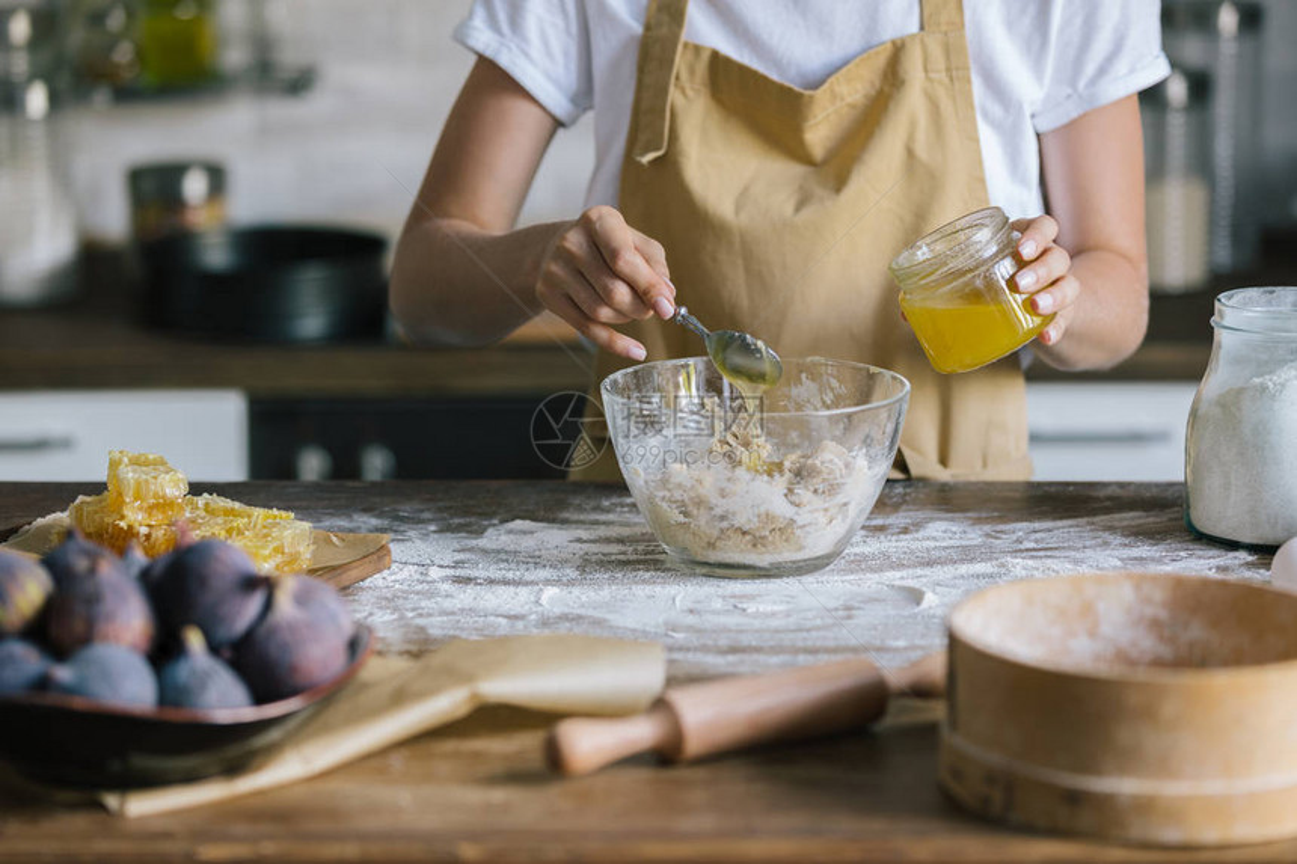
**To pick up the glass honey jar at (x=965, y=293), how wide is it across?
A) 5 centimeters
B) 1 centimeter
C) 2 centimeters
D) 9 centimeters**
D)

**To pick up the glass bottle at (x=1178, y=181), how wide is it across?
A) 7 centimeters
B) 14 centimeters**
A)

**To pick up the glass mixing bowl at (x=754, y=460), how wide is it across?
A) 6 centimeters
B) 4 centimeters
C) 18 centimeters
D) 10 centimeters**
C)

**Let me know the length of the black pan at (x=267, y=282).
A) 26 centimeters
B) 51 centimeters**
A)

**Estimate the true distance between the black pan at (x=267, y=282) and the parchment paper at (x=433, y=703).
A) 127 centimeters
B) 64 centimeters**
A)

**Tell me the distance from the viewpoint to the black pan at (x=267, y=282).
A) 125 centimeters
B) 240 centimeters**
B)

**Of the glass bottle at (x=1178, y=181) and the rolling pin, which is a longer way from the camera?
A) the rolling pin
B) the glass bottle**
B)

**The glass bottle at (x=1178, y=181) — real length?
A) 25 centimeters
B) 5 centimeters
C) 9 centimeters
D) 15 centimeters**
A)

